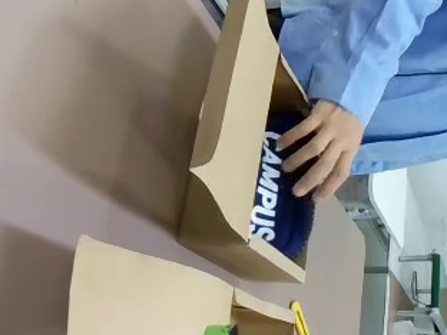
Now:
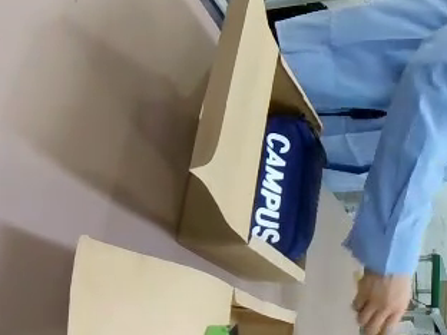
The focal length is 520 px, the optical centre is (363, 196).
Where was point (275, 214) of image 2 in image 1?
[271, 212]
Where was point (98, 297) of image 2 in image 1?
[98, 296]
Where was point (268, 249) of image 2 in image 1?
[268, 249]
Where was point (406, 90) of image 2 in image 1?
moved
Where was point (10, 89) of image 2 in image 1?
[10, 88]
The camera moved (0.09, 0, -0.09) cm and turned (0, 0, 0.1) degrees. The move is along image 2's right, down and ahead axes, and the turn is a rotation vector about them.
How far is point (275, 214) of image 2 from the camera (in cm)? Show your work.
In image 1: (271, 212)
Lens distortion: small
Without the rotation = (271, 212) rotated by (0, 0, -0.1) degrees = (271, 212)
Parallax in x = 271 − 275 = -4 px, too small to triangulate
Estimated depth ≈ 65.8 cm
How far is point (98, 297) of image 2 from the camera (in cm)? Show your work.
In image 1: (98, 296)
Lens distortion: too large to triangulate
Estimated depth ≈ 31.4 cm
